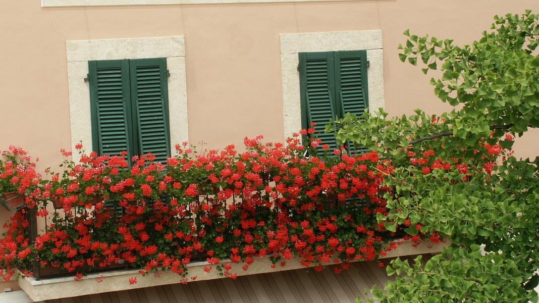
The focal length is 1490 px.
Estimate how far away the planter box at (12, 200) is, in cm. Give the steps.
Edges: (2, 202), (25, 202)
Real span ≈ 21.8 cm
Span in pixels = 25 - 2 = 23 px
Distance = focal length * real span / span in pixels = 1490 * 21.8 / 23 = 1412.3 cm
